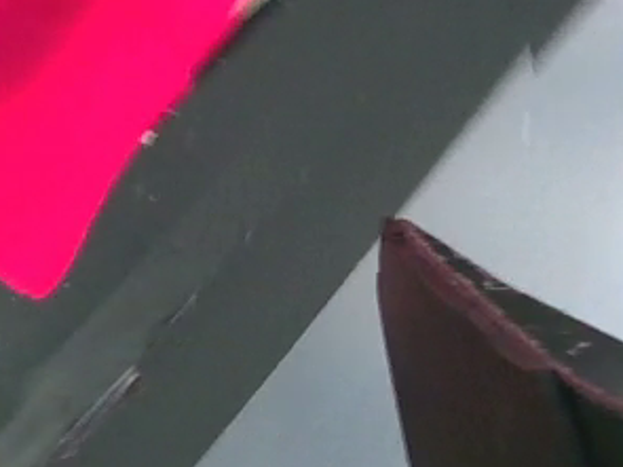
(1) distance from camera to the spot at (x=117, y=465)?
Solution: About 31.6 cm
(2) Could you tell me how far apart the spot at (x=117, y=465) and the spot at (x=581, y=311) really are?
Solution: About 28.8 cm
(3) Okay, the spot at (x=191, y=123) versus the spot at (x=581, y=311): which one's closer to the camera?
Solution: The spot at (x=191, y=123)
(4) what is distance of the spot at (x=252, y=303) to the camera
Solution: About 34.1 cm
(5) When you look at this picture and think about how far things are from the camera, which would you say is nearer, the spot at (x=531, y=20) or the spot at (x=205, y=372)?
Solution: The spot at (x=205, y=372)
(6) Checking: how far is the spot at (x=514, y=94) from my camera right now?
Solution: About 42.2 cm
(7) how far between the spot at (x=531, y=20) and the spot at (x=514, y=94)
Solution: About 3.7 cm
